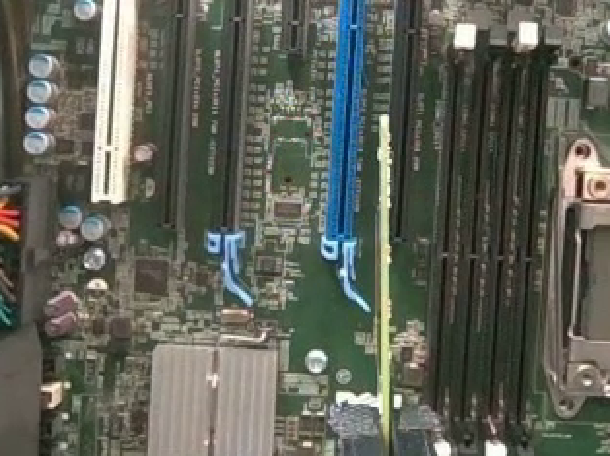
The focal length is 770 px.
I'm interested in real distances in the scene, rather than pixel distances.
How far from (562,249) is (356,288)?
0.077m

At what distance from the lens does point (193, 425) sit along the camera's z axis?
283 mm

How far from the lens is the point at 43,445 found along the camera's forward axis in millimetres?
291

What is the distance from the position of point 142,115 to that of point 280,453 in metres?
0.133

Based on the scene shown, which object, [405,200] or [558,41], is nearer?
[558,41]

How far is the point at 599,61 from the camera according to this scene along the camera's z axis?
10.72 inches

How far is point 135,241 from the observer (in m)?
0.284

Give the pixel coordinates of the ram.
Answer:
(383, 253)

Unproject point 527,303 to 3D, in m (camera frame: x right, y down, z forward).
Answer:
(0.082, 0.027, 0.281)

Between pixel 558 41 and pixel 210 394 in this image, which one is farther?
pixel 210 394

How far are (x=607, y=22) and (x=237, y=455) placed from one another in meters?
0.206

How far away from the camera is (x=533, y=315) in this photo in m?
0.282

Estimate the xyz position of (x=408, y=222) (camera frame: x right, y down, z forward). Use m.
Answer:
(0.038, -0.002, 0.281)

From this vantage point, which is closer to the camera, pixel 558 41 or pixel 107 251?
pixel 558 41

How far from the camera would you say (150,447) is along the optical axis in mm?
284

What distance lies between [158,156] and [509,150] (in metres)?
0.127

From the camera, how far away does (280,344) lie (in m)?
0.287

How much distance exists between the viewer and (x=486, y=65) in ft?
0.882
